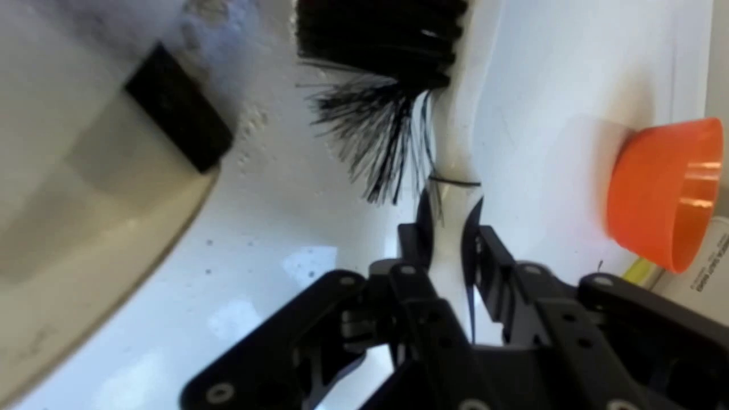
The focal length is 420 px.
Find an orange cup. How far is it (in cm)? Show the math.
Location: (649, 194)
Opposite edges: (644, 258), (680, 123)
Apparent size = sqrt((680 - 644)^2 + (258 - 123)^2) = 140 px
True size ≈ 10.2 cm
Distance = focal length * true size / apparent size = 420 * 10.2 / 140 = 30.6 cm
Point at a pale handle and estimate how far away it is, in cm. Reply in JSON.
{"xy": [458, 130], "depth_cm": 14.7}
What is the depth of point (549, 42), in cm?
23.4
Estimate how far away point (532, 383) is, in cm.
8.5
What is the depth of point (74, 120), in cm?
11.0
